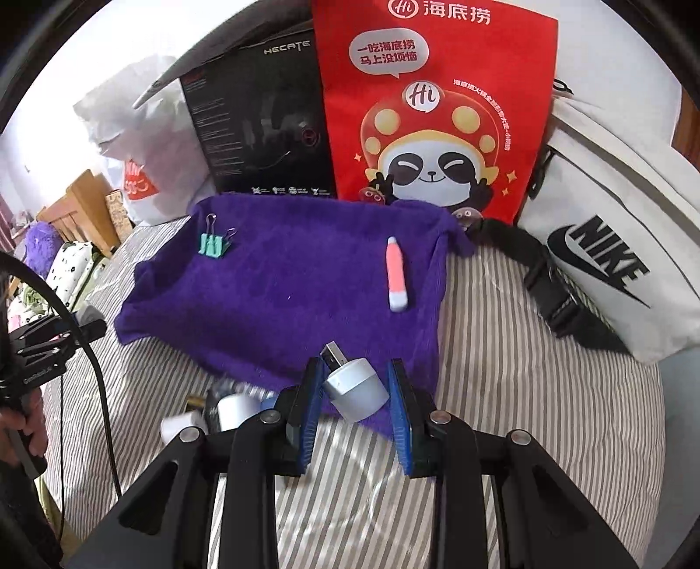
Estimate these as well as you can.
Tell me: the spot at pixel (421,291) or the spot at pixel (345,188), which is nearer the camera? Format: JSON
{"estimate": "spot at pixel (421,291)"}
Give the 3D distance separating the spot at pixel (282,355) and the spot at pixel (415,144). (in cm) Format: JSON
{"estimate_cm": 24.2}
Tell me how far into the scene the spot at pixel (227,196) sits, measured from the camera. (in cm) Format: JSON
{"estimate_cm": 33.0}
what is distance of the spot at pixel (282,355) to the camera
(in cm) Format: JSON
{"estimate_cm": 22.2}
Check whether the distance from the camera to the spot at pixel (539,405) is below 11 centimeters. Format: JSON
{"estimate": false}
